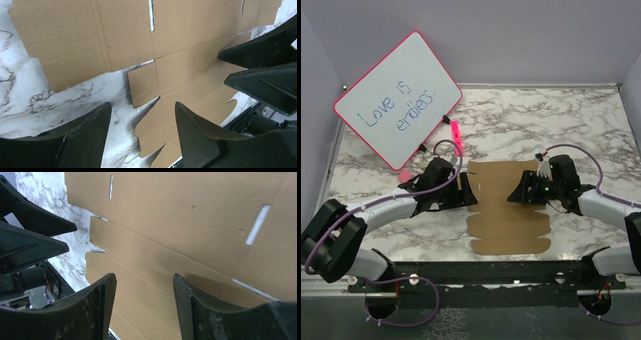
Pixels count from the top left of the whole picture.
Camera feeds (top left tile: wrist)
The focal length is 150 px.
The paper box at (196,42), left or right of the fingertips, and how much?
7.0 cm right.
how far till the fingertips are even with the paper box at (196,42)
Approx. 9.1 cm.
